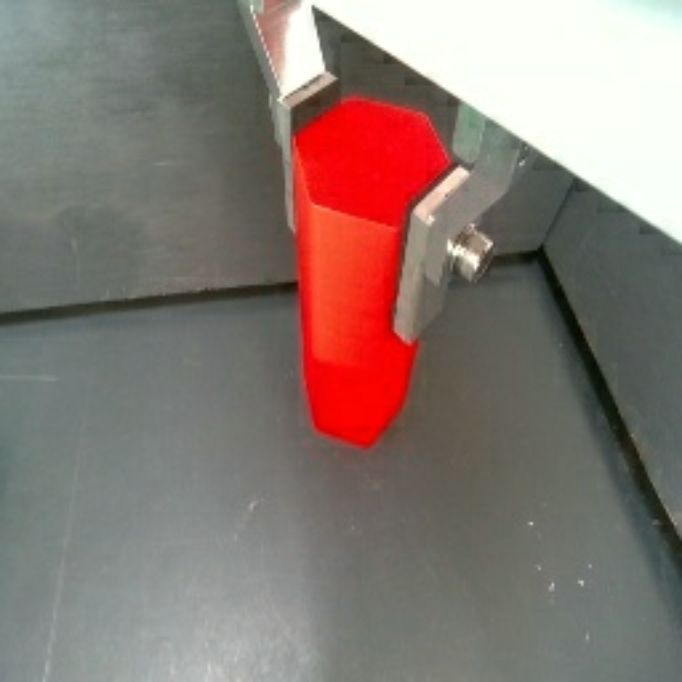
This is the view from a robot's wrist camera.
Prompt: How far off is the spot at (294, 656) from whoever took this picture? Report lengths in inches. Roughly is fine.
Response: 6

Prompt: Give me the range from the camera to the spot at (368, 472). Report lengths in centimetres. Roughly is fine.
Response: 19

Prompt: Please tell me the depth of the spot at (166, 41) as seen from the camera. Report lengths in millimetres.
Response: 199

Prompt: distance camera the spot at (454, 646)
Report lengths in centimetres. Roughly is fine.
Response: 16

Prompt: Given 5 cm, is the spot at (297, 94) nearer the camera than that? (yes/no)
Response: no

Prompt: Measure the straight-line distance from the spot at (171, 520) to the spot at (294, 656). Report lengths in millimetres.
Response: 66

